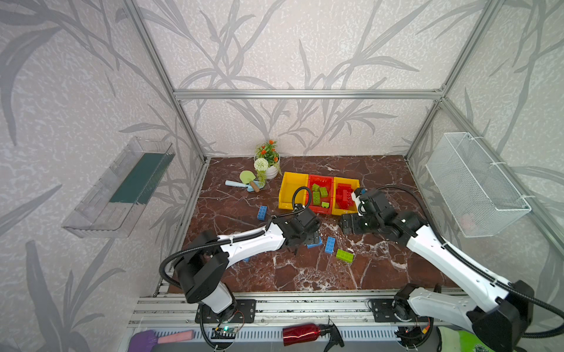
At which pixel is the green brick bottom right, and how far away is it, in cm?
(342, 254), 86.6 cm
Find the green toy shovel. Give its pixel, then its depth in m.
(246, 177), 1.135 m
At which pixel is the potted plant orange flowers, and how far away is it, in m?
(267, 162), 1.008 m
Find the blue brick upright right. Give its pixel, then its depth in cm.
(329, 249), 88.1 cm
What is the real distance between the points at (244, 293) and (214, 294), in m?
0.29
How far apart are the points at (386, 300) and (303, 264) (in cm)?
32.0
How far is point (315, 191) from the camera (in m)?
1.06
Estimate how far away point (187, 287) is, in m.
0.44
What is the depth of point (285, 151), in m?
1.24
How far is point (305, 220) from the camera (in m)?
0.66
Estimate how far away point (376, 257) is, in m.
0.87
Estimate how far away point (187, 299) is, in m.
0.43
